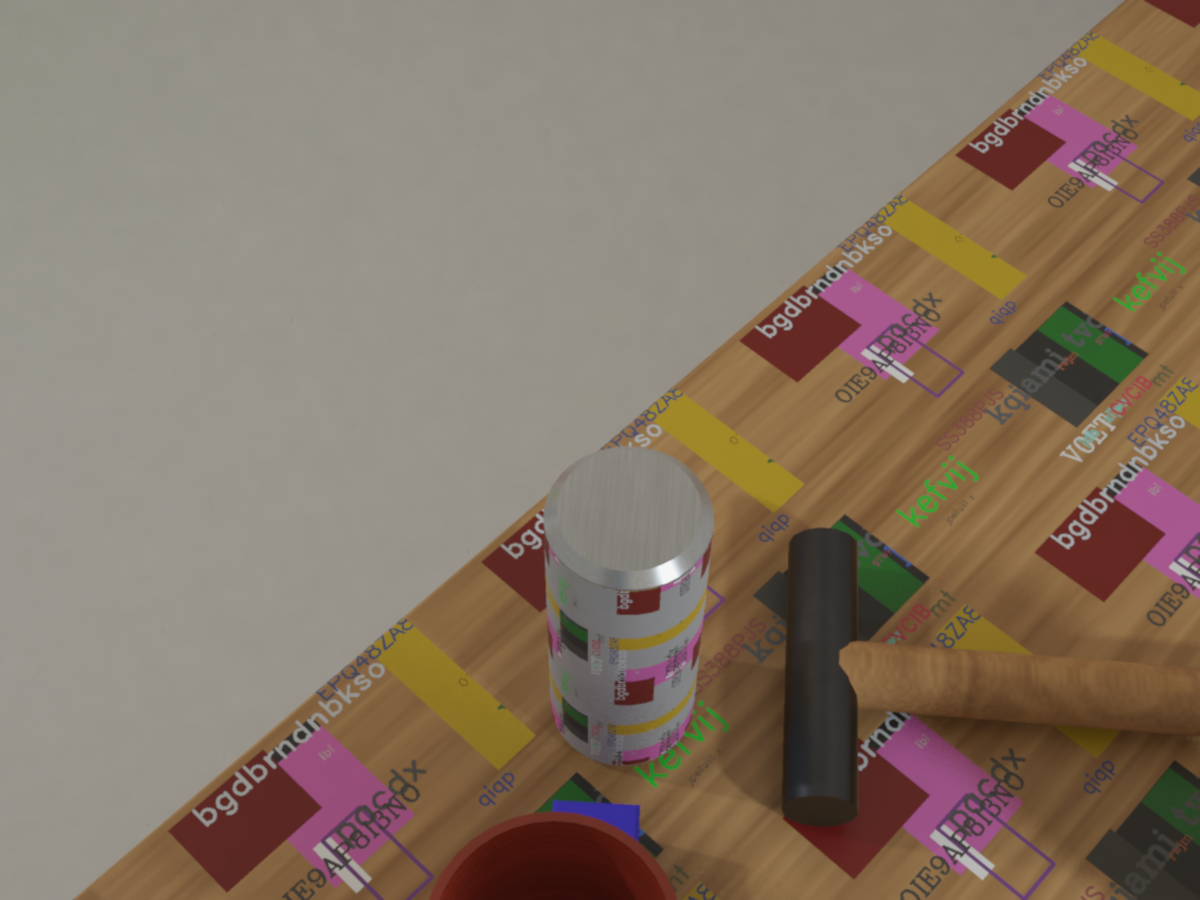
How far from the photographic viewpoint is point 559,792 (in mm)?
616

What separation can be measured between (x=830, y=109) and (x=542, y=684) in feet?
4.978

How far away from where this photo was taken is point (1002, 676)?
61.5 centimetres

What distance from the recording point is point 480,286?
188.0cm

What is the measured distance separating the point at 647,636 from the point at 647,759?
93mm

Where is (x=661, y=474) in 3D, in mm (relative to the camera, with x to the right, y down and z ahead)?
(19, 8, 534)

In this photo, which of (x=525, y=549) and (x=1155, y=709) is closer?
(x=1155, y=709)

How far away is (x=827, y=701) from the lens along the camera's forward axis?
60.8cm

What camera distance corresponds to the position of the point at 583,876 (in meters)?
0.520

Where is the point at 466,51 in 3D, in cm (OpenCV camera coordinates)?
(-16.4, -49.1, 209.8)

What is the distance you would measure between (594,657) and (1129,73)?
0.459m

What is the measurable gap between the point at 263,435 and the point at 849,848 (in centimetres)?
124.8

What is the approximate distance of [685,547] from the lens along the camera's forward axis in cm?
51.9

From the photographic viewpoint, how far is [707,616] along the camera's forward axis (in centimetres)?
65.8

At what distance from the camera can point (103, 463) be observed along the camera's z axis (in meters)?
1.741

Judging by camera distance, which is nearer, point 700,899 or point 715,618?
point 700,899

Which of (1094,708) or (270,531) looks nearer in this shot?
(1094,708)
